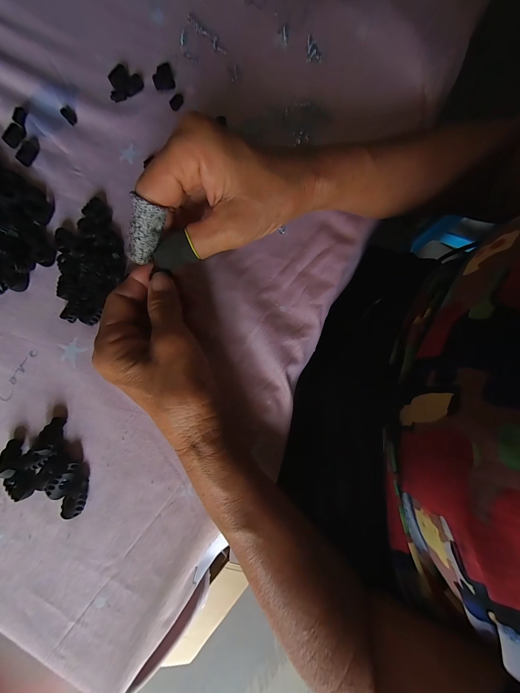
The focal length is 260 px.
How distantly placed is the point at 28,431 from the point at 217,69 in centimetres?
41.2

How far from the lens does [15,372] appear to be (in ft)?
0.75

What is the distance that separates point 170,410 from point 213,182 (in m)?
0.14

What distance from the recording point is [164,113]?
0.28m

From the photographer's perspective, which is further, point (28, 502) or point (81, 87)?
point (81, 87)

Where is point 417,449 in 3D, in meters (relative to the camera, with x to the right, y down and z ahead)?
(0.090, 0.059, 0.147)

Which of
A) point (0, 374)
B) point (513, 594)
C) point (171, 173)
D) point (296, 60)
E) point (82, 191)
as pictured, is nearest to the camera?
point (513, 594)

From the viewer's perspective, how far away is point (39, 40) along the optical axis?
294 millimetres

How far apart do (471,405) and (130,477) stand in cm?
23.8

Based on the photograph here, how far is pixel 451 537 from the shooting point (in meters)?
0.12

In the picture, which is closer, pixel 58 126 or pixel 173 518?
pixel 173 518

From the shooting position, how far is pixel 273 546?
167 millimetres

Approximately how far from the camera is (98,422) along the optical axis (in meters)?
0.22

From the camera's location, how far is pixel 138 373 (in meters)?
0.16

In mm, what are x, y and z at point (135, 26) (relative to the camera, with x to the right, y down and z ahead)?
(-144, -371, 298)

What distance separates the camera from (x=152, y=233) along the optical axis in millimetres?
173

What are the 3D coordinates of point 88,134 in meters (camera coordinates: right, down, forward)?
(-0.183, -0.227, 0.274)

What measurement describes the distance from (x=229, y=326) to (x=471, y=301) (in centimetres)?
17.4

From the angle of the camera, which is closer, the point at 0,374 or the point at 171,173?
the point at 171,173

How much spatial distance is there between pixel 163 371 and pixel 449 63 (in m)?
0.45

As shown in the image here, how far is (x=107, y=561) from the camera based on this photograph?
199 millimetres

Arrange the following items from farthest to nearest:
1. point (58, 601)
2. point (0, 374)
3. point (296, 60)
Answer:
point (296, 60) → point (0, 374) → point (58, 601)

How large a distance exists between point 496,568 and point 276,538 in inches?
4.44
